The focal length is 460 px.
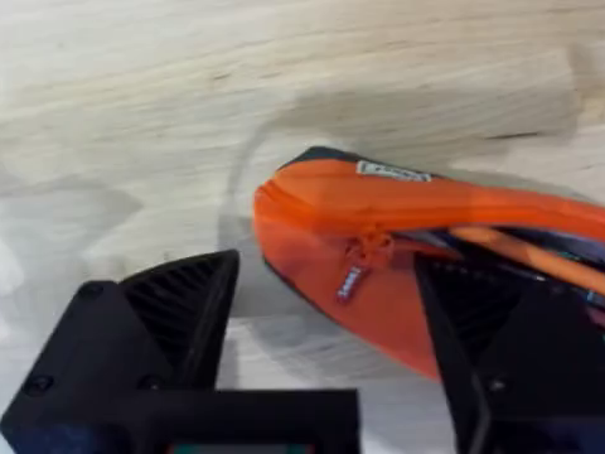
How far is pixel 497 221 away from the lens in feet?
0.686

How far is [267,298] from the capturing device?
28.8 cm

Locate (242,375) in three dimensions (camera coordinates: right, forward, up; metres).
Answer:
(-0.038, 0.295, -0.094)

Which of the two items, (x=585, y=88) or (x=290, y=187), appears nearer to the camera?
(x=290, y=187)

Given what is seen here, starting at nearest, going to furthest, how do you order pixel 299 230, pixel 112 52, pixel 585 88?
pixel 299 230, pixel 585 88, pixel 112 52

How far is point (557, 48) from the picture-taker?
0.250 metres

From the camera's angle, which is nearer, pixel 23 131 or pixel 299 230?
pixel 299 230

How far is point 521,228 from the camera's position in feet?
0.732

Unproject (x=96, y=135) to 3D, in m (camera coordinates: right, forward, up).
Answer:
(-0.128, 0.291, 0.057)

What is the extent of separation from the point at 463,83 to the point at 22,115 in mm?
271

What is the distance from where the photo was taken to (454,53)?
258 millimetres

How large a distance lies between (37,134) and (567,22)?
32.3cm

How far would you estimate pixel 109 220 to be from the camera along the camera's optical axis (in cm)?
29.6

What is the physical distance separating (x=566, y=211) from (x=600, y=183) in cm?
7.3

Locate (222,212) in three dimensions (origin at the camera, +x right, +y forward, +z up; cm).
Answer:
(-4.9, 28.6, 0.9)

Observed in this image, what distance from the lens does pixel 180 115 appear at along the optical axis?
283 mm

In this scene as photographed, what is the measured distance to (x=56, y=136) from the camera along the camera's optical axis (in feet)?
0.968

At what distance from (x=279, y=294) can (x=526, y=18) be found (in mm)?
214

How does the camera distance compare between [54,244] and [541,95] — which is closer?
[541,95]

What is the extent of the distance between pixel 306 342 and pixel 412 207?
120 mm

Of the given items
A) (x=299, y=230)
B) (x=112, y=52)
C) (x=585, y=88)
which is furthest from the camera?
(x=112, y=52)

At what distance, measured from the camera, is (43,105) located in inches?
11.59

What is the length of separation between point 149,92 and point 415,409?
0.253 m
